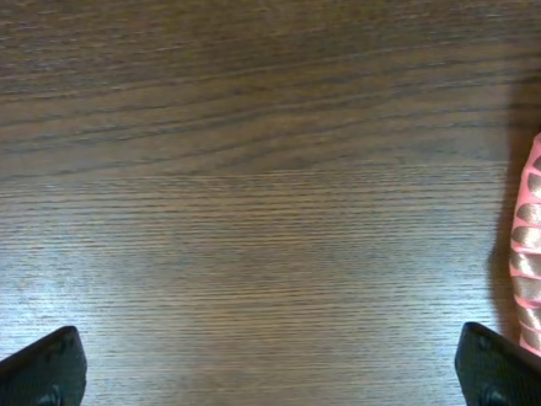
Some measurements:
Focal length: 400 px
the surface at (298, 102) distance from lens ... 14.6 centimeters
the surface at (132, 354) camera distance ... 18.7 centimeters
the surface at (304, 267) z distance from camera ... 17.0 centimeters
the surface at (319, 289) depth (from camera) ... 17.3 centimeters
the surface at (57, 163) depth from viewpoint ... 15.5 centimeters
